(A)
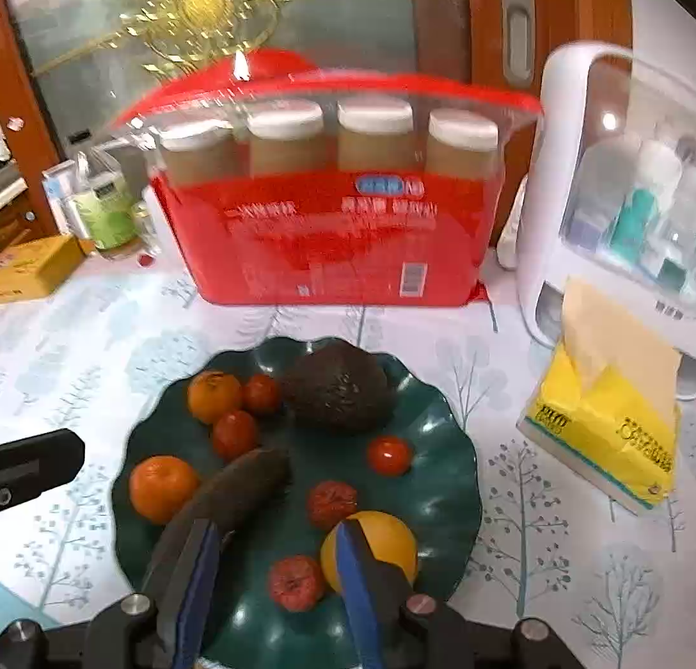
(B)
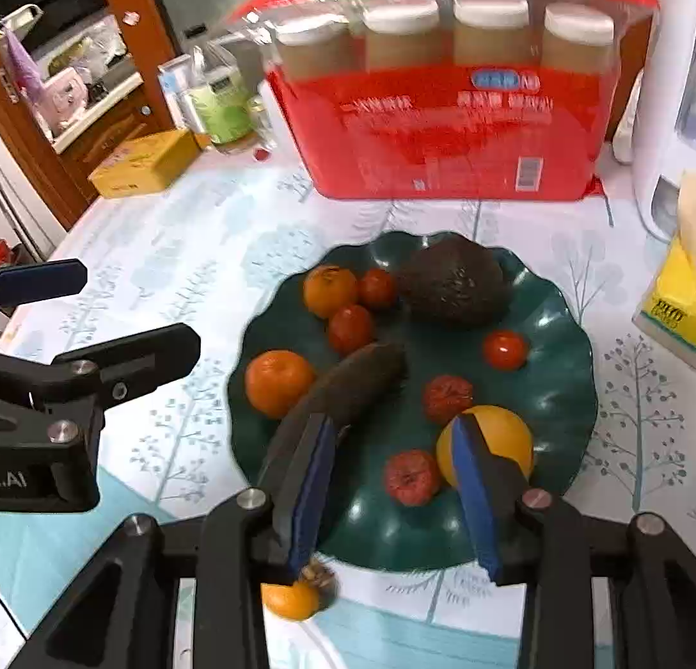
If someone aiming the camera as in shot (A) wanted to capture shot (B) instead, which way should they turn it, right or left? Left
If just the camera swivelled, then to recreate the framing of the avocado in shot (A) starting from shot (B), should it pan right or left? Right
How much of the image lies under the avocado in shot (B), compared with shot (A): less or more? More
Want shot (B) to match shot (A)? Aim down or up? Up
